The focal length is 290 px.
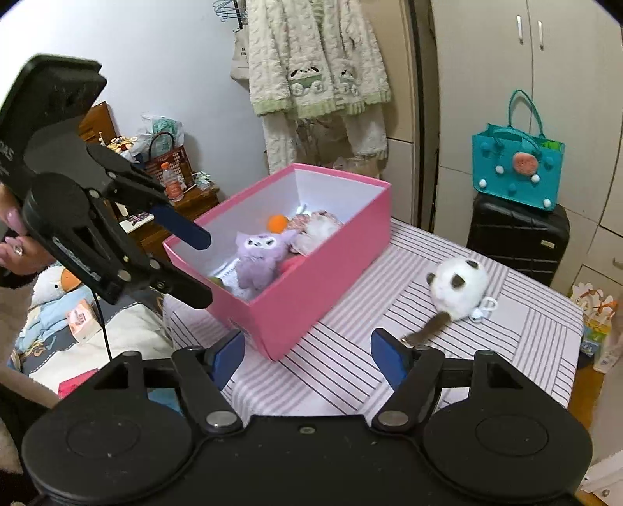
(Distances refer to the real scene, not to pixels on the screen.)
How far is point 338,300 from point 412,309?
4.10 inches

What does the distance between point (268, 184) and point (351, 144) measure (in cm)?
106.9

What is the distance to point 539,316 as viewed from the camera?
31.3 centimetres

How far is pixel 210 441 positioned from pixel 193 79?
62.72 inches

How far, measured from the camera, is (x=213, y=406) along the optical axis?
60mm

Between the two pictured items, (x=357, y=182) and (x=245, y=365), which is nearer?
(x=245, y=365)

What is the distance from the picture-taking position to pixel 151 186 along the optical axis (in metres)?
0.214

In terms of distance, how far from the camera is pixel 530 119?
0.646 metres

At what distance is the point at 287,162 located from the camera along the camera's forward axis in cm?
107.6

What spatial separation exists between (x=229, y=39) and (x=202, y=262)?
140.6cm

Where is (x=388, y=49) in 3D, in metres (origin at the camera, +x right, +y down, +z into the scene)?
(0.342, -0.918, 0.917)

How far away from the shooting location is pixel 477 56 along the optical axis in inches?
25.24

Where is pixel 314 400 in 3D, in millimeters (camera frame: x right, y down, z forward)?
(9, 144, 298)

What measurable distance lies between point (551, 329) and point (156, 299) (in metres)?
1.033

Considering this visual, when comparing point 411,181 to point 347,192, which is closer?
point 347,192

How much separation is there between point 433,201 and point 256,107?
2.758 feet

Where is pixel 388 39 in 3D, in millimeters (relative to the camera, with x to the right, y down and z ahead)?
(339, -950, 884)

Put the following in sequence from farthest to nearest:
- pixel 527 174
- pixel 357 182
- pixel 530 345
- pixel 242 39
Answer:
pixel 242 39, pixel 527 174, pixel 357 182, pixel 530 345

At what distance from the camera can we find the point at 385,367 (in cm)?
11.4

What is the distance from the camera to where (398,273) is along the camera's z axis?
42.7 cm

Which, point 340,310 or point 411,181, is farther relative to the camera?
point 411,181

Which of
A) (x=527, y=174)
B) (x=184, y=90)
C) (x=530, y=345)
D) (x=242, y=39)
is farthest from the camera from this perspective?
(x=184, y=90)

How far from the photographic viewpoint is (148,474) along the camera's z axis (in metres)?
0.036
